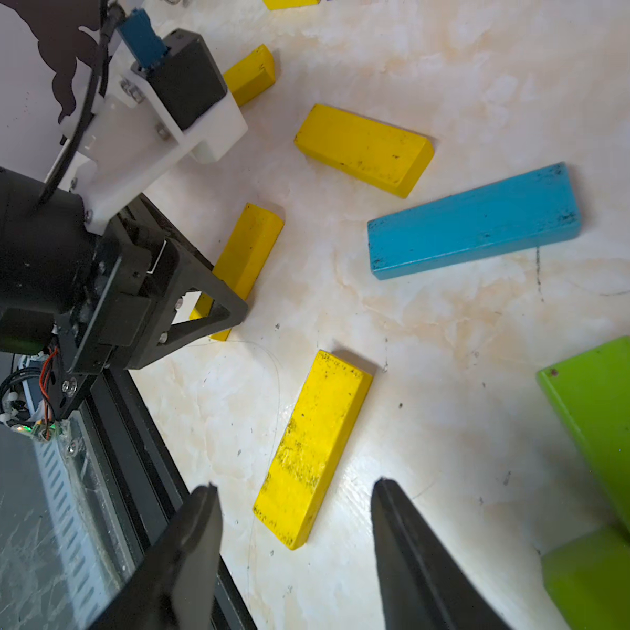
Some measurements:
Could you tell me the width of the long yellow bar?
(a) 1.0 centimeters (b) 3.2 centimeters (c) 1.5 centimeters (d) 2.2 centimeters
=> (b)
